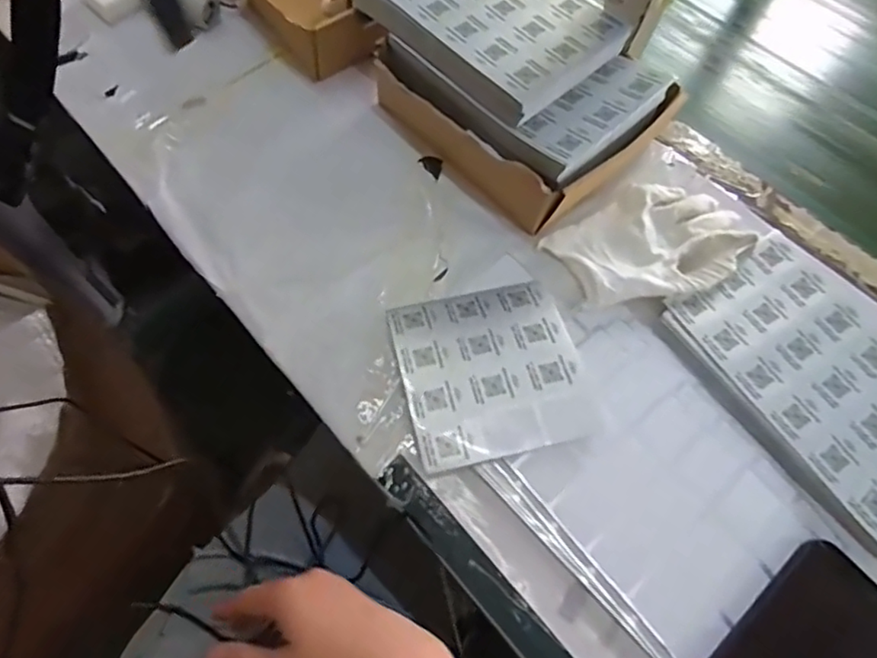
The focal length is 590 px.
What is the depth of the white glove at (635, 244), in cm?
49.8
